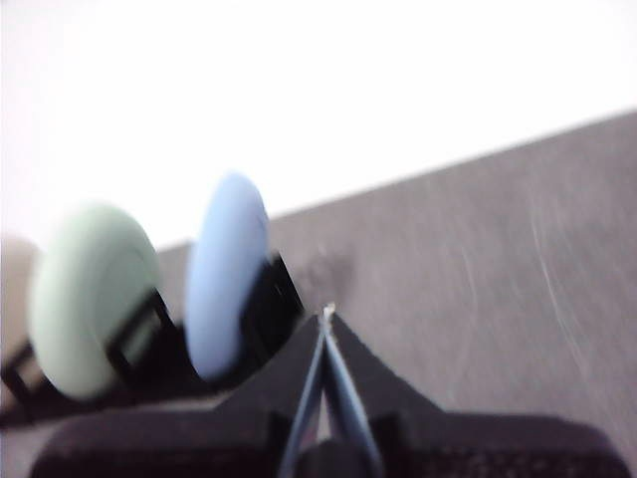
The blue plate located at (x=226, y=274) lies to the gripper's left.
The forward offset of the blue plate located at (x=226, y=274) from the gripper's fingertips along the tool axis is 22 cm.
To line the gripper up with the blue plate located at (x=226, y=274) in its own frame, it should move 8 cm to the left and 9 cm down.
